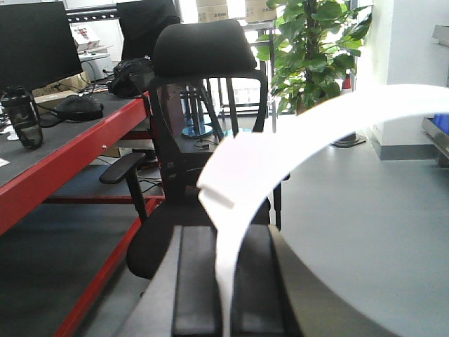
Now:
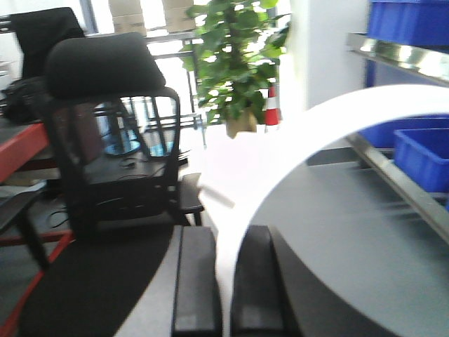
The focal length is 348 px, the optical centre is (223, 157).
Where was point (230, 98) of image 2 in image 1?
[302, 88]
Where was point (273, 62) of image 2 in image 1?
[351, 53]
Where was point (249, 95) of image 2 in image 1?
[324, 85]
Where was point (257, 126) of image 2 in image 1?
hidden
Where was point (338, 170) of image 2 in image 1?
[412, 167]
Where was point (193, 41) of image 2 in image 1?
[272, 31]
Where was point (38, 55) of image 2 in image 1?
[138, 40]
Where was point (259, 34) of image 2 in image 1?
[340, 25]
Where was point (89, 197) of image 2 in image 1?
[178, 165]
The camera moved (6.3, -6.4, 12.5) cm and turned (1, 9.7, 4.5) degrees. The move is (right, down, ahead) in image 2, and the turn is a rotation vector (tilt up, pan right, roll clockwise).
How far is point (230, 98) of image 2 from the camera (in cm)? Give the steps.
In image 1: (302, 88)
Lens distortion: small
With the camera's turn undone = (302, 88) rotated by (-1, -9.7, -4.5) degrees = (236, 92)
Disparity in x = 236 - 230 = 6 px, too small to triangulate
Depth ≈ 268.9 cm
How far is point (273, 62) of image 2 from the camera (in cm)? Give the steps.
In image 1: (351, 53)
Lens distortion: small
With the camera's turn undone = (351, 53) rotated by (-1, -9.7, -4.5) degrees = (279, 57)
Disparity in x = 279 - 273 = 6 px, too small to triangulate
Depth ≈ 247.8 cm
